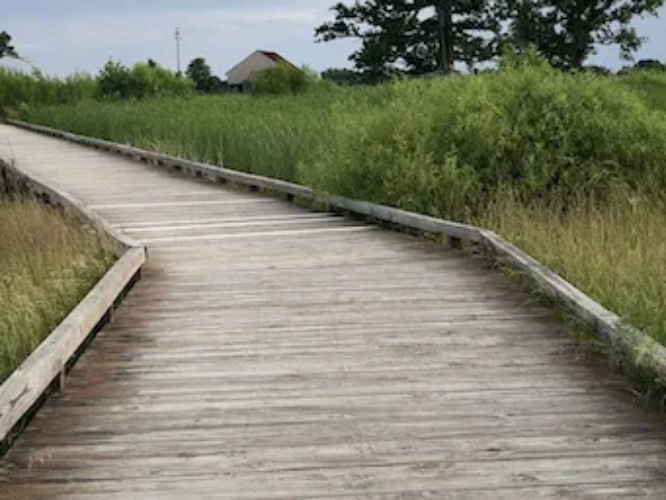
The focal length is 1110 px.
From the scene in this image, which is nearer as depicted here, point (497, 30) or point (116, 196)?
point (116, 196)

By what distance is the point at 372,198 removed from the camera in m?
12.3

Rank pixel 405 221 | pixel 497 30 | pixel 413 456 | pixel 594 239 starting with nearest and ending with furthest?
1. pixel 413 456
2. pixel 594 239
3. pixel 405 221
4. pixel 497 30

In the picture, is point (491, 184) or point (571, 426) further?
point (491, 184)

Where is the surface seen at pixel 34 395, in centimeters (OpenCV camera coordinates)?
(-130, 63, 499)

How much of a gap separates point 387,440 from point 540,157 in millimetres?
7360

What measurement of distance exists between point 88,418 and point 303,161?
10.1 meters

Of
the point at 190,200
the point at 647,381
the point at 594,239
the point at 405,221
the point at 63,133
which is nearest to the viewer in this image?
the point at 647,381

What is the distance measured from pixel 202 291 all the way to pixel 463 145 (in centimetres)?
457

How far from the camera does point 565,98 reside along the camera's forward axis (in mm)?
11823

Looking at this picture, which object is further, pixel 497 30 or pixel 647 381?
pixel 497 30

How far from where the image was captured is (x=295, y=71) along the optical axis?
4008 centimetres

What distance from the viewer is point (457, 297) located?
24.8 feet

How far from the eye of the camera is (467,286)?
26.1 feet

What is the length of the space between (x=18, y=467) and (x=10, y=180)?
13624mm

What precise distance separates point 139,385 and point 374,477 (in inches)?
72.5

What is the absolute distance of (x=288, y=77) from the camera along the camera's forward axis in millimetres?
39888

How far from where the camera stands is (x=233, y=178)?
15435 millimetres

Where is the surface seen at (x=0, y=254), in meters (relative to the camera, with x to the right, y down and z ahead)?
(-2.86, 0.04, 9.86)

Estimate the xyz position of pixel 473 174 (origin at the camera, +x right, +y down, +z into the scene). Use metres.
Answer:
(1.45, -0.78, 11.34)

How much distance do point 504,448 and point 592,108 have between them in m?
7.99

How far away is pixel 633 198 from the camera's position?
10.6 m

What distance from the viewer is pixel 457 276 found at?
8.35 meters
